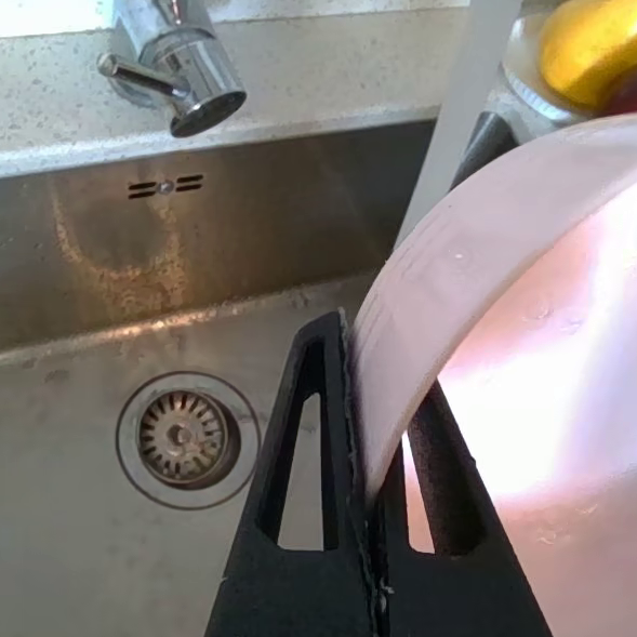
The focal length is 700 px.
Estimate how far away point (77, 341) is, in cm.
60.4
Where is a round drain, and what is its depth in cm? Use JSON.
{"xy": [187, 424], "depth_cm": 59.5}
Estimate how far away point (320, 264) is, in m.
0.647
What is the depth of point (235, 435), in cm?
59.8
